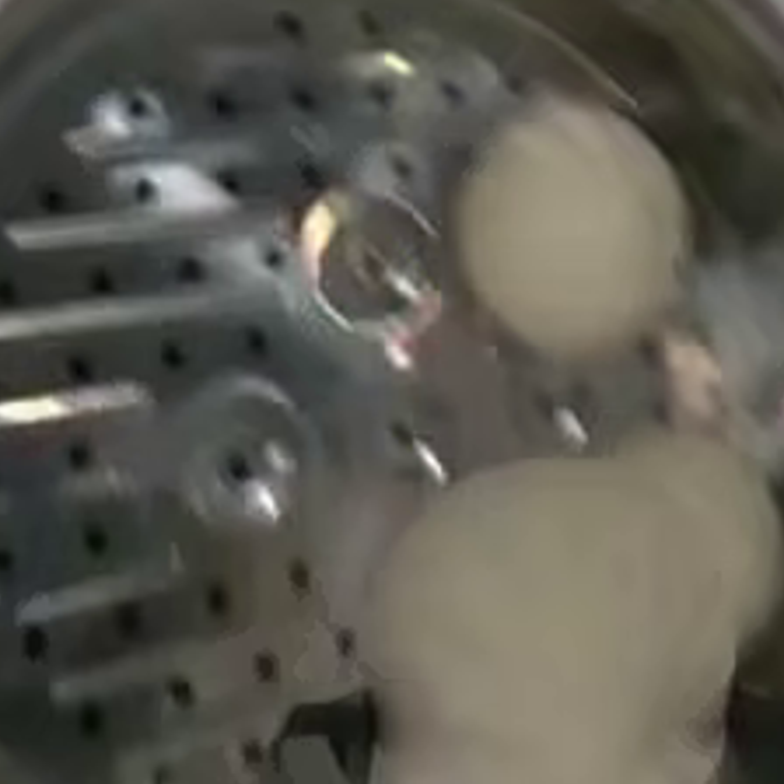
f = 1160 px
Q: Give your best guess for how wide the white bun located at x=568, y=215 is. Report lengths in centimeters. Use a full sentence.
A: To fit around the white bun located at x=568, y=215, the fingers should spread 7.7 cm.
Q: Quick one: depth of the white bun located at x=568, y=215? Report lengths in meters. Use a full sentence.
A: The white bun located at x=568, y=215 is at a depth of 0.335 m.
